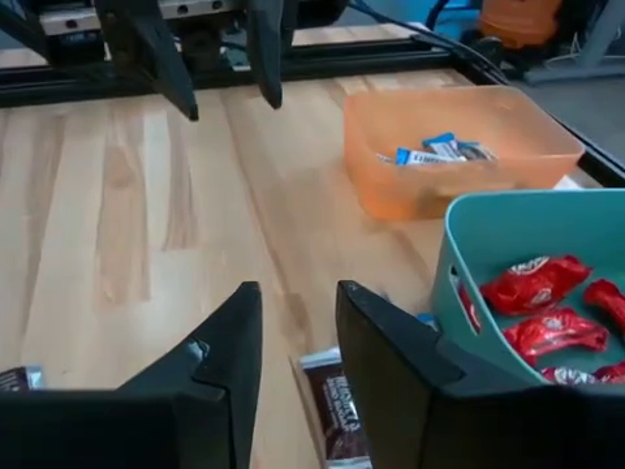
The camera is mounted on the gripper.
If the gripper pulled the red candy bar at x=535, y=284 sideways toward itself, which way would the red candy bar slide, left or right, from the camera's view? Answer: left
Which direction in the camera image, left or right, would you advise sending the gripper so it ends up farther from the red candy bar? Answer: left
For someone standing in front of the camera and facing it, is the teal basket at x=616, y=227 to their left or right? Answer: left
